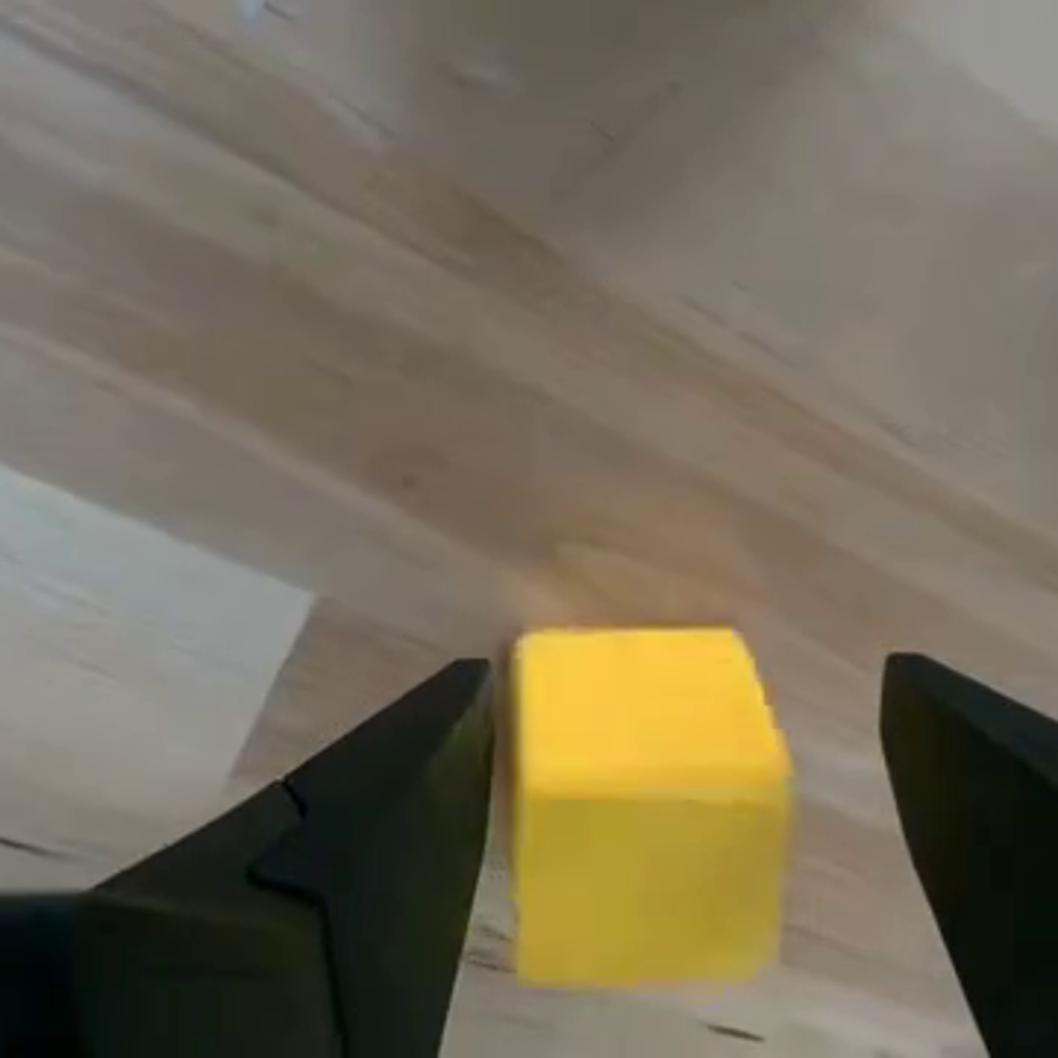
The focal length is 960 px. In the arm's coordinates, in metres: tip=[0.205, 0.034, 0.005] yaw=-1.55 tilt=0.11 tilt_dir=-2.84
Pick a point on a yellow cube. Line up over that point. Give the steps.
Yellow cube: pixel (645, 794)
Spot straight below the gripper: (700, 693)
Offset right in the picture ≈ -0.008 m
Offset up in the picture ≈ -0.002 m
Picture right, in the arm's axes = (cos(yaw), sin(yaw)) = (cos(-1.55), sin(-1.55)) = (0.021, -1.000)
Picture up, in the arm's axes = (-sin(yaw), cos(yaw)) = (1.000, 0.021)
Move = offset right × picture right + offset up × picture up = -0.008 × (0.021, -1.000) + (-0.002) × (1.000, 0.021) = (-0.002, 0.008) m
Goal = tip + move = (0.205, 0.034) + (-0.002, 0.008) = (0.203, 0.042) m
Length of the move = √((-0.002)² + 0.008²) = 0.008 m
Lined up before moving (within 0.02 m)? 0.008 < 0.02, so yes
